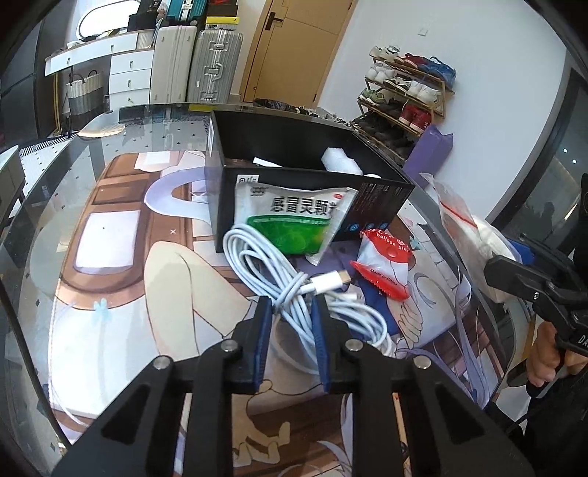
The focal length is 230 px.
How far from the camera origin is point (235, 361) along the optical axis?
0.233ft

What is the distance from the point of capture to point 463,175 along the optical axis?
114.3cm

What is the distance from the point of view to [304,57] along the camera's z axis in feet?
5.85

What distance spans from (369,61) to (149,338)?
2.45m

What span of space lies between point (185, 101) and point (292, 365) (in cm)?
191.6

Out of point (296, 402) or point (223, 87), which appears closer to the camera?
point (296, 402)

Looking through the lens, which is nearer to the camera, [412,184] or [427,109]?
[412,184]

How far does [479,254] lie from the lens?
0.09 metres

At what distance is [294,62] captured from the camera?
1802 mm

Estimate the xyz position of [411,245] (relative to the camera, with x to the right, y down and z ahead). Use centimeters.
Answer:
(14.7, 0.2, 25.2)

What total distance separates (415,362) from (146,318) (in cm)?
14.2

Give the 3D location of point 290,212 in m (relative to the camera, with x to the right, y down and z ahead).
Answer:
(-0.001, -0.021, 0.145)

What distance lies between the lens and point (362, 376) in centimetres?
6.1

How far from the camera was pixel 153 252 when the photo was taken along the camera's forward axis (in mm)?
145

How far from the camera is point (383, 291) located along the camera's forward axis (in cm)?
18.6

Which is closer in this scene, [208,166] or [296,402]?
[296,402]

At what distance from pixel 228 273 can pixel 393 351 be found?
0.14 meters

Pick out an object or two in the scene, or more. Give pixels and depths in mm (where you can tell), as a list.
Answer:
- coiled white USB cable (294, 282)
- shoe rack (408, 96): 1126 mm
- black open box (367, 197): 176 mm
